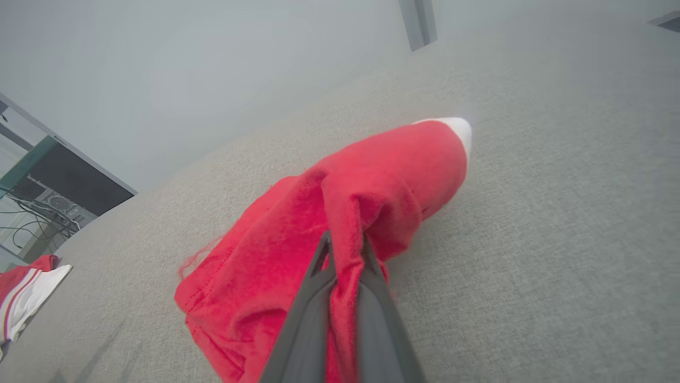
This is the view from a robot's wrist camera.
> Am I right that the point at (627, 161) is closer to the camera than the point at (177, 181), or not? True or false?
True
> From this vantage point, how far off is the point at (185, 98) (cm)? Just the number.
65.6
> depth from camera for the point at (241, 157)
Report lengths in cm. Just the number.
36.4
